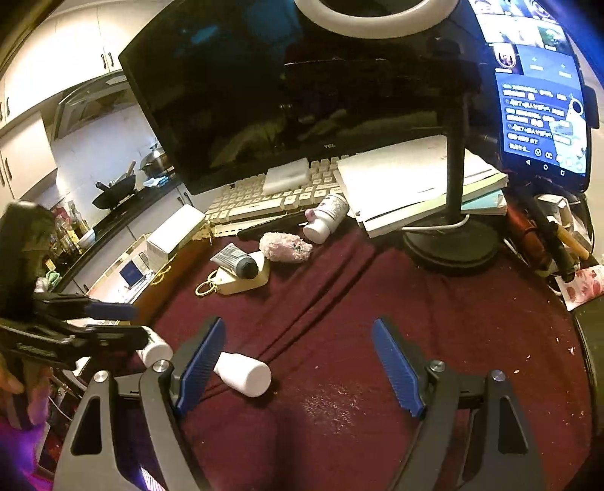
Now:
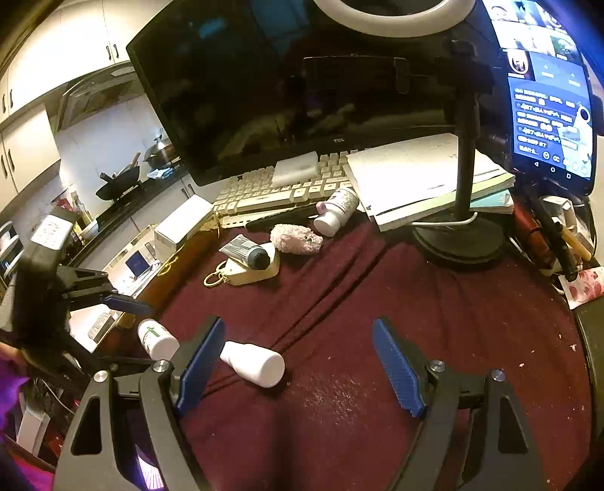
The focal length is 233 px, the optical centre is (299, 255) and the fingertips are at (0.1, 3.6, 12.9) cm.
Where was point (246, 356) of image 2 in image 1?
[234, 366]
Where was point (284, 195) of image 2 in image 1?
[275, 203]
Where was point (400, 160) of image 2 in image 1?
[390, 164]
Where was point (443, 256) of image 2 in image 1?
[434, 261]
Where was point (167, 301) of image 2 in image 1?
[159, 310]
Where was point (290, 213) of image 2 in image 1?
[280, 220]
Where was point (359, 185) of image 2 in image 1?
[348, 190]
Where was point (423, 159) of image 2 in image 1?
[414, 162]
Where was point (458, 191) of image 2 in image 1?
[448, 193]
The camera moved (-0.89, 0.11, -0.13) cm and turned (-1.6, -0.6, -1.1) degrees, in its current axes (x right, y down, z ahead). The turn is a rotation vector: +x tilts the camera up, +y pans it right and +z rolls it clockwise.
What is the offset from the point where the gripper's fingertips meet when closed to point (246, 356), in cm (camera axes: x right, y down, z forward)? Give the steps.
In image 1: (234, 366)
Lens distortion: too large to triangulate
Depth ≈ 14.6 cm
Right of the camera ≈ -3.6 cm
Down from the camera ≈ 6.9 cm
From the fingertips = (right, down, depth) − fingertips = (-3.6, 6.9, 14.6) − (0.1, 3.6, 12.9) = (-3.7, 3.3, 1.7) cm
Is that point where the fingertips would close? no
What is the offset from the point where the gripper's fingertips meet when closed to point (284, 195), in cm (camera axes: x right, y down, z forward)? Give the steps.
In image 1: (275, 203)
Lens distortion: small
Corrected for the turn = (275, 203) rotated by (1.6, 0.6, 1.1) degrees = (278, 196)
Disparity in x = 278 − 284 = -6 px, too small to triangulate
Depth ≈ 35.1 cm
Right of the camera ≈ -2.3 cm
Down from the camera ≈ -9.2 cm
From the fingertips = (right, down, depth) − fingertips = (-2.3, -9.2, 35.1) − (0.1, 3.6, 12.9) = (-2.4, -12.8, 22.2) cm
Is that point where the fingertips would close? no
